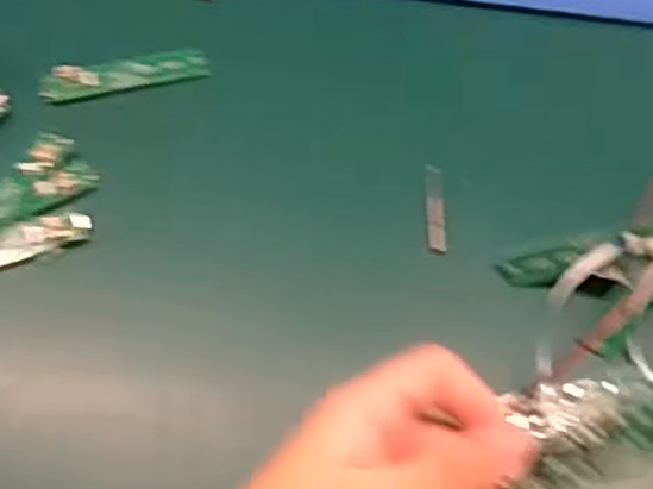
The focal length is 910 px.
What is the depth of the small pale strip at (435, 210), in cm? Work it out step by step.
Edge pixels: (432, 165), (437, 254)
Physical size ≈ 4.6 cm
Apparent size = √((437 - 432)² + (254 - 165)²) = 89 px
Depth = focal length · physical size / apparent size = 910 · 4.6 / 89 = 47.0 cm
